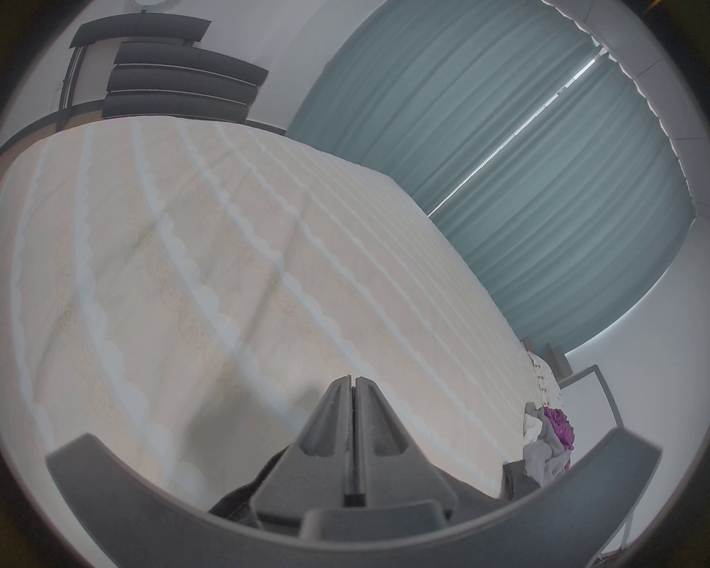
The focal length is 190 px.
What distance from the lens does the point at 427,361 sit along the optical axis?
24.3 centimetres

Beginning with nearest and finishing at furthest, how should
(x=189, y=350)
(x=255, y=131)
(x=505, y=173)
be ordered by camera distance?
(x=189, y=350) < (x=255, y=131) < (x=505, y=173)

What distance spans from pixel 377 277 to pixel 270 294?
6.41 inches

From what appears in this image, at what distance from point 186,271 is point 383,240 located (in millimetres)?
326

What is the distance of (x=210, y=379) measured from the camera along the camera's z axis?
94mm

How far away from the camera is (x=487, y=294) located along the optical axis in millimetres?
889

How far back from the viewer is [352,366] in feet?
0.555

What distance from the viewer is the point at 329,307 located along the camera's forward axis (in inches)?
7.57

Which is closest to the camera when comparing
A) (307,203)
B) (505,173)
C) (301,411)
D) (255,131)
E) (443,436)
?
(301,411)

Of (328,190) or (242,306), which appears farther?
(328,190)

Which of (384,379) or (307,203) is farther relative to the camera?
(307,203)

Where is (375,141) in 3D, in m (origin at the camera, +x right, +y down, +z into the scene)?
(0.175, -1.175, 1.350)

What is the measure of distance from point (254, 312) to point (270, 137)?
1.465 ft

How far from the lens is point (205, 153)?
20.0 cm

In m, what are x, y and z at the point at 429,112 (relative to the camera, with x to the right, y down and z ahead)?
(0.561, -1.272, 1.068)

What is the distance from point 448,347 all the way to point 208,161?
1.543 ft

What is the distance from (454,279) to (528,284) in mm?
1108

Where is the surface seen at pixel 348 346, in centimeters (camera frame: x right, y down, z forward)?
(-0.5, 6.0, 17.9)

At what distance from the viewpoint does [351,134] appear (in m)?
1.428

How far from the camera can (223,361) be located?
0.106m

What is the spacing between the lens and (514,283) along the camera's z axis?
1162mm

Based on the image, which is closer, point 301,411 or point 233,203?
point 301,411

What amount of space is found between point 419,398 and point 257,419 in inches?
6.88
